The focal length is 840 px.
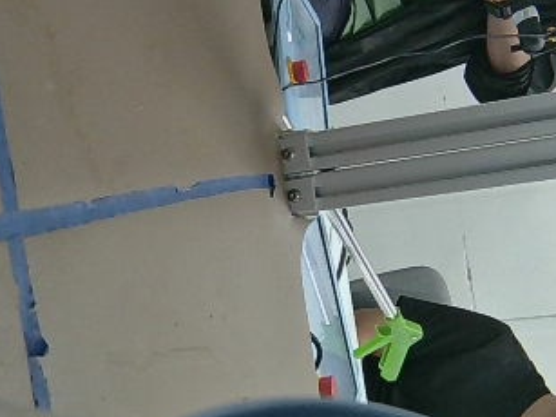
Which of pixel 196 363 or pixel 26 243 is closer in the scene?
pixel 26 243

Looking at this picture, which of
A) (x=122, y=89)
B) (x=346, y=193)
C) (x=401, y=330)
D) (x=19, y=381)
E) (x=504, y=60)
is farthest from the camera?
(x=504, y=60)

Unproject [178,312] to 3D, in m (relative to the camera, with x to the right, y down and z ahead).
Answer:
(-0.052, 0.054, 0.432)

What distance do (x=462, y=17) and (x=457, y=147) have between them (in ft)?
3.455

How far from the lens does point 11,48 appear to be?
12.30 inches

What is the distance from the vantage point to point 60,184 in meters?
0.333

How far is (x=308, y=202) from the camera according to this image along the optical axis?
656mm

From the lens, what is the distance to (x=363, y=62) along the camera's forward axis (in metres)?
1.663

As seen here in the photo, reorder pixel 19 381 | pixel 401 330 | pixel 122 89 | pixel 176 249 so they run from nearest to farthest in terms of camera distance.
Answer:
pixel 19 381 < pixel 122 89 < pixel 176 249 < pixel 401 330

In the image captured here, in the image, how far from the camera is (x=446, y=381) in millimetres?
1580

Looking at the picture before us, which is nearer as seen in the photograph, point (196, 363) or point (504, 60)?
point (196, 363)

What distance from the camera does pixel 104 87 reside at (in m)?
0.383

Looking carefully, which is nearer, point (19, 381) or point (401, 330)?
point (19, 381)

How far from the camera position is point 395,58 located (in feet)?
5.510

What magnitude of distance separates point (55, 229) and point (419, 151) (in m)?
0.365

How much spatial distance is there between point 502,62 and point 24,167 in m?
1.447

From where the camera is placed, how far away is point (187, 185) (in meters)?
0.468

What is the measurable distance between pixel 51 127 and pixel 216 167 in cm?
19.5

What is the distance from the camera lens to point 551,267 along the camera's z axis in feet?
8.209

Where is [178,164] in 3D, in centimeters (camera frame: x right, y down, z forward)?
(-5.5, -2.4, 46.1)

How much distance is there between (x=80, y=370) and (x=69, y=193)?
0.072 metres

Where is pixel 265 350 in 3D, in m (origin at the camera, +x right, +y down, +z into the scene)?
(-0.009, 0.096, 0.564)

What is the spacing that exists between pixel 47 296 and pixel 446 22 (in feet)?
4.636
